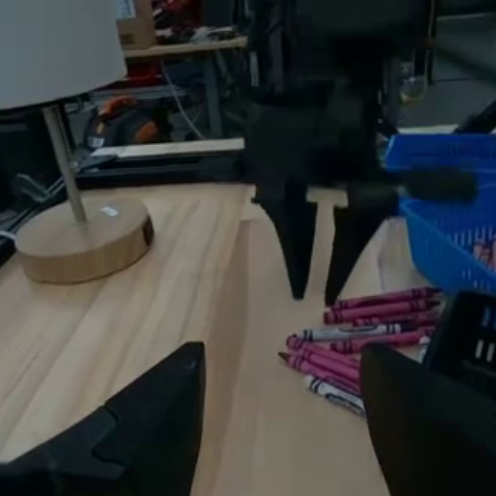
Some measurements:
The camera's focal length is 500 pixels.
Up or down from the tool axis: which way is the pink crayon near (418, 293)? Down.
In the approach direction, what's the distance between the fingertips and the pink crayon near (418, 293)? About 27.8 cm.
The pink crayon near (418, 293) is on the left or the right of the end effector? Right.
